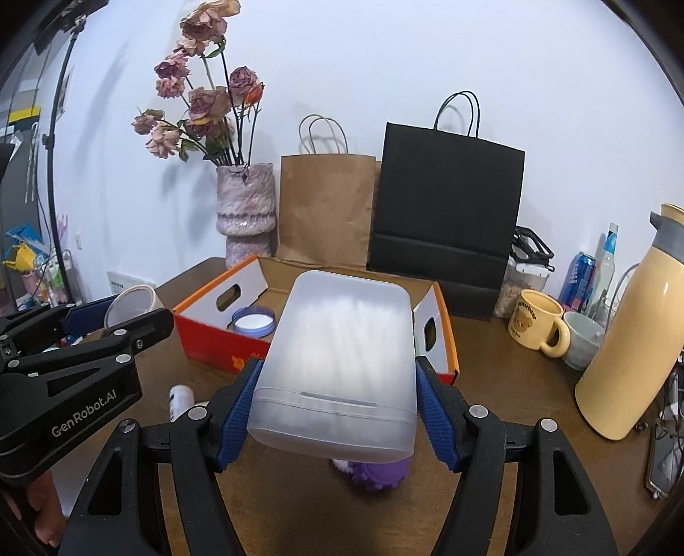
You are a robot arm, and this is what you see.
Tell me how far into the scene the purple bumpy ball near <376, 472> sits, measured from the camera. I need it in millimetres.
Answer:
About 169 millimetres.
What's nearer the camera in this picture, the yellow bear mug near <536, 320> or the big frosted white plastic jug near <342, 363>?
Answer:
The big frosted white plastic jug.
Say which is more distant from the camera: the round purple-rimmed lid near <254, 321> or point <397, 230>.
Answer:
Point <397, 230>.
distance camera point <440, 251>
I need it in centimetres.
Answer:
About 42.4 centimetres.
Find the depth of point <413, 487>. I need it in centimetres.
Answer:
About 17.5 centimetres.
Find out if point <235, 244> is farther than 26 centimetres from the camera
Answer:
Yes.
